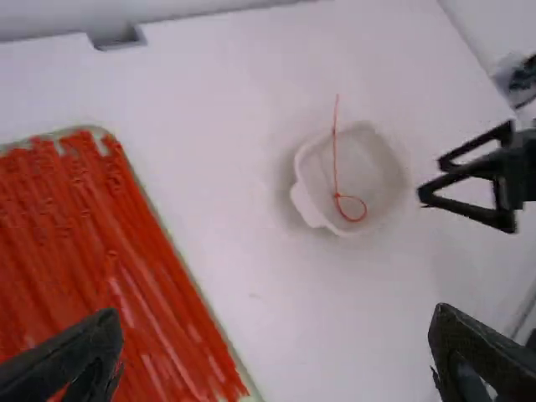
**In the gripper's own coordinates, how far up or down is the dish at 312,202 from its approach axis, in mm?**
It's 103 millimetres down in the gripper's frame.

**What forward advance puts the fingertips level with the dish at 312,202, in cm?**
Roughly 29 centimetres.

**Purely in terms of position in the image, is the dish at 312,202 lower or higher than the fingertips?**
In the image, the dish at 312,202 appears higher than the fingertips.

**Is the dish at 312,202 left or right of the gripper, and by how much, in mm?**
Looks like 46 millimetres right.

